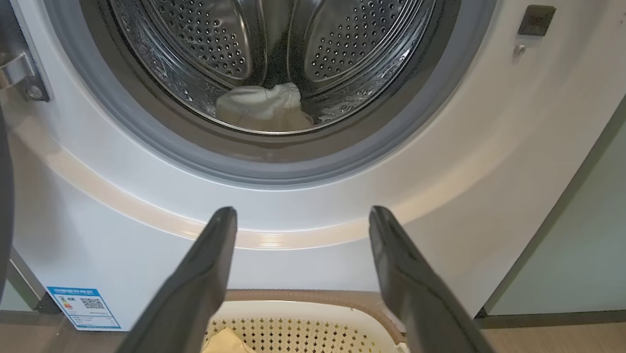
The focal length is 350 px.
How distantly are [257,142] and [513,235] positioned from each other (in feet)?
0.995

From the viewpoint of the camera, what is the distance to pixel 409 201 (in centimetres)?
36.5

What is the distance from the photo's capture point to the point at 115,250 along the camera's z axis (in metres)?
0.386

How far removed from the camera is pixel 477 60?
0.272 meters

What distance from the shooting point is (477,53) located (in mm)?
269

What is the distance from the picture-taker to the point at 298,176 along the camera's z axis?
1.137 ft

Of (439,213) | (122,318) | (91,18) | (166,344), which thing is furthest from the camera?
(122,318)

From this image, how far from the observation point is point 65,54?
0.252 meters

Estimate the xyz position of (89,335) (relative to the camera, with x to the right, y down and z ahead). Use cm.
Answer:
(-36.2, 25.7, 54.4)

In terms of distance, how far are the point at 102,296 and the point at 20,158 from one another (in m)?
0.237

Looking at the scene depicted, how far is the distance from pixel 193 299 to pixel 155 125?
0.265 meters

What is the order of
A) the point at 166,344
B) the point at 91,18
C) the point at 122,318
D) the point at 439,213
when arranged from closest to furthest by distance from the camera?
1. the point at 166,344
2. the point at 91,18
3. the point at 439,213
4. the point at 122,318

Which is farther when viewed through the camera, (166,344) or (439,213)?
(439,213)

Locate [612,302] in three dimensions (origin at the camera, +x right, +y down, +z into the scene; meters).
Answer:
(0.444, 0.187, 0.508)

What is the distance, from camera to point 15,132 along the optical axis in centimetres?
28.1

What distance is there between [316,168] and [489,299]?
13.02 inches

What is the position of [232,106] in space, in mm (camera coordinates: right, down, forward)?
(-111, -96, 466)

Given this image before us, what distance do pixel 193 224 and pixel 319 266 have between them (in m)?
0.154

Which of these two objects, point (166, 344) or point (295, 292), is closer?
point (166, 344)

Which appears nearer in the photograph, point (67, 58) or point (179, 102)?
point (67, 58)

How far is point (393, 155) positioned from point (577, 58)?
0.527 ft

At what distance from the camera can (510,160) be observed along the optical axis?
1.037 ft

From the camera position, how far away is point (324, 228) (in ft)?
1.279
